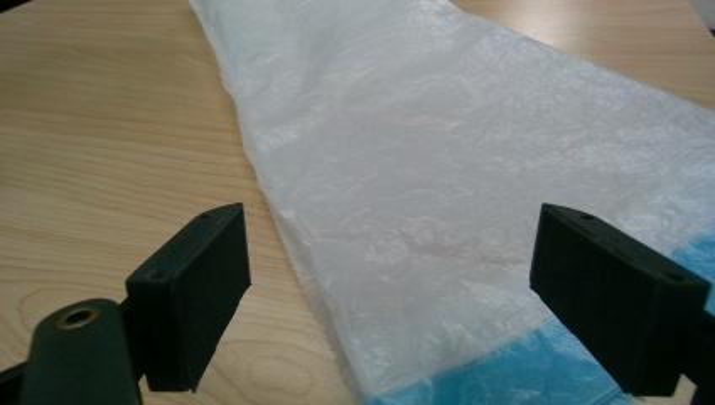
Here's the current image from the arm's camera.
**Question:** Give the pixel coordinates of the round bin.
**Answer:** There isn't a round bin in this view.

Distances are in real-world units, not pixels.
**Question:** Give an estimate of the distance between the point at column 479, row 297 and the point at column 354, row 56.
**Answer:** 0.220 meters

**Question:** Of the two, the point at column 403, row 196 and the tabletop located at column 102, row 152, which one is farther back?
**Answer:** the tabletop located at column 102, row 152

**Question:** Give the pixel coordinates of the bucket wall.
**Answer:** I can't spot any bucket wall.

